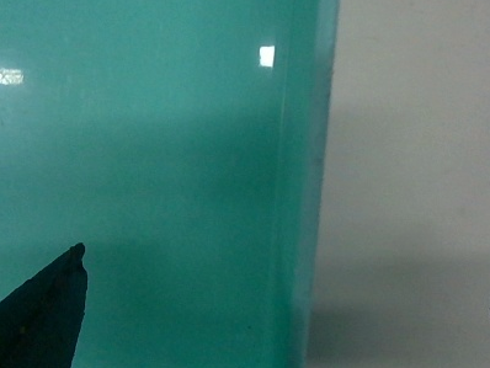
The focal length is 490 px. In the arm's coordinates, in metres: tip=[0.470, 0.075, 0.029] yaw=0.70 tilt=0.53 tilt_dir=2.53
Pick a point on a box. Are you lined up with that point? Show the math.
Box: at (89, 36)
Spot straight below the gripper: (304, 212)
Offset right in the image ~ -0.084 m
Offset up in the image ~ 0.067 m
Image right, in the arm's axes = (cos(yaw), sin(yaw)) = (cos(0.70), sin(0.70)) = (0.765, 0.644)
Image up, in the arm's axes = (-sin(yaw), cos(yaw)) = (-0.644, 0.765)
Move = offset right * image right + offset up * image up = -0.084 * (0.765, 0.644) + 0.067 * (-0.644, 0.765) = (-0.107, -0.003) m
Goal = tip + move = (0.470, 0.075) + (-0.107, -0.003) = (0.363, 0.072) m
Distance to move = sqrt((-0.107)**2 + (-0.003)**2) = 0.107 m
Lined up (within 0.02 m)? 0.107 >= 0.02, so no
